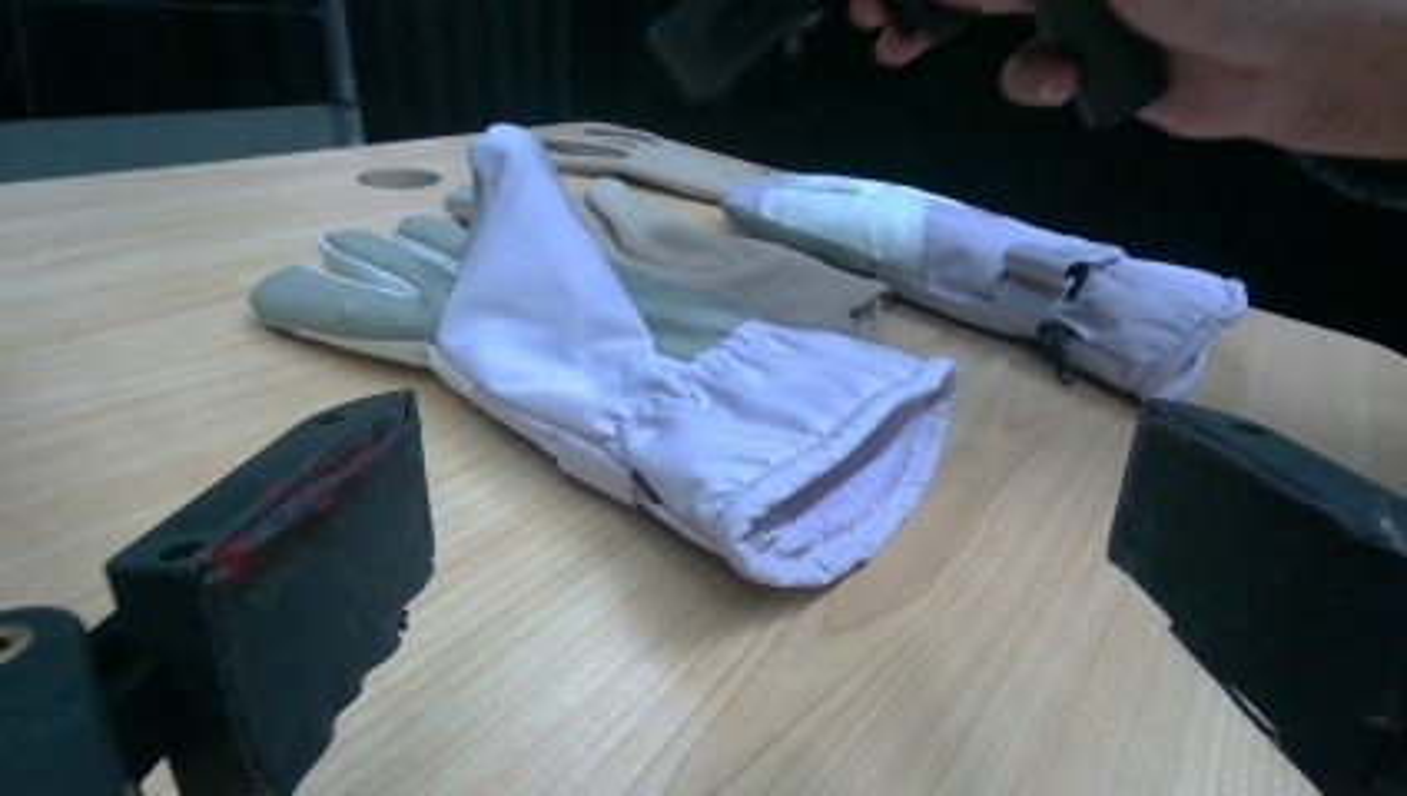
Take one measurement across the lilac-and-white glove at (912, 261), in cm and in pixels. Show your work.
Real size ≈ 23.1 cm
Edge pixels: (726, 208), (1211, 347)
Size in the image = √((1211 - 726)² + (347 - 208)²) = 505 px
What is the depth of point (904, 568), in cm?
19.2
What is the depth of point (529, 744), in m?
0.139
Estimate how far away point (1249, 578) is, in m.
0.071
